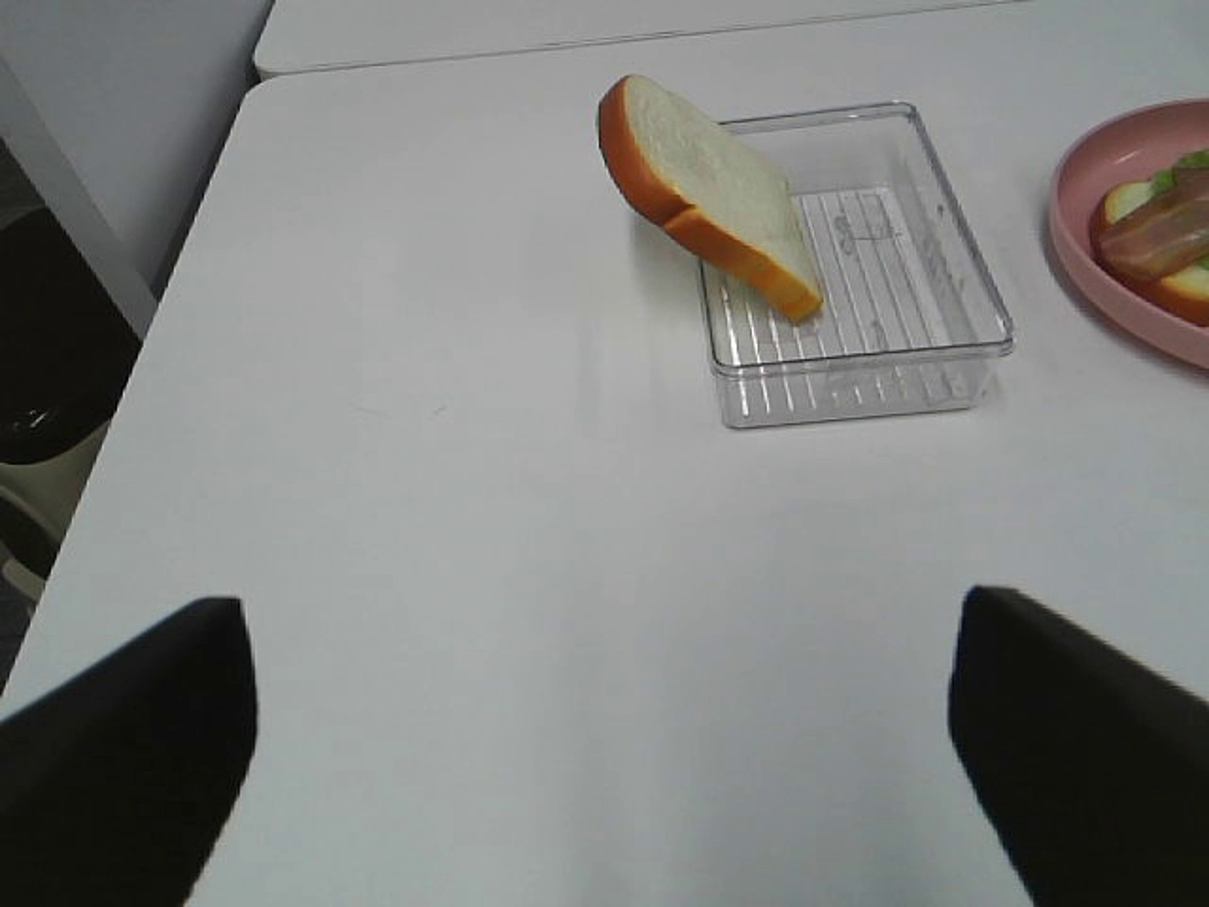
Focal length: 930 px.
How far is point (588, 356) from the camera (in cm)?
48.8
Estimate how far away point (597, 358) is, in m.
0.486
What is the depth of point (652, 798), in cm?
34.0
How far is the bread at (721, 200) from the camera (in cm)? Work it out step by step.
Real size ≈ 13.9 cm
Endpoints: (600, 112), (817, 269)
Size in pixels = √((817 − 600)² + (269 − 112)²) = 268 px
Distance = focal length × real size ÷ size in pixels = 930 × 13.9 ÷ 268 = 48.2 cm
